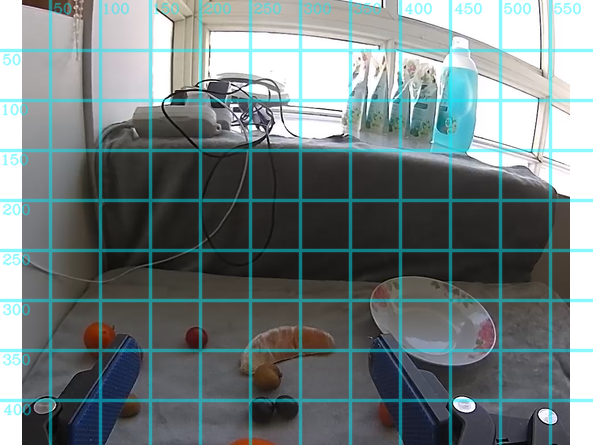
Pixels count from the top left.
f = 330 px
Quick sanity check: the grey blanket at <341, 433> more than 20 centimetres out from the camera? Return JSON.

{"answer": true}

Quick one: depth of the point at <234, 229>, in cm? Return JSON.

{"answer_cm": 47.1}

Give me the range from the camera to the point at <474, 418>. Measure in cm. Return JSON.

{"answer_cm": 6.5}

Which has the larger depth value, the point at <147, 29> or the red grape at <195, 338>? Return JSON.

{"answer": "point at <147, 29>"}

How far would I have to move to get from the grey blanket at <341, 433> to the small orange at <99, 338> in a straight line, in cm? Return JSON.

{"answer_cm": 26.2}

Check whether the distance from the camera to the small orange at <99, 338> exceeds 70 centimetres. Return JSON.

{"answer": false}

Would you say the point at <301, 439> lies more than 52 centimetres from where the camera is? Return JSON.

{"answer": false}

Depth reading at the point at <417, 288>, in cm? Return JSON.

{"answer_cm": 45.1}

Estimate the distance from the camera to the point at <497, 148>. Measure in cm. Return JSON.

{"answer_cm": 127.8}

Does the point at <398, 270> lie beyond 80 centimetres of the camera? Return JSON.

{"answer": false}

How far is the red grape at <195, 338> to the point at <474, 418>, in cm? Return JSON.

{"answer_cm": 31.7}

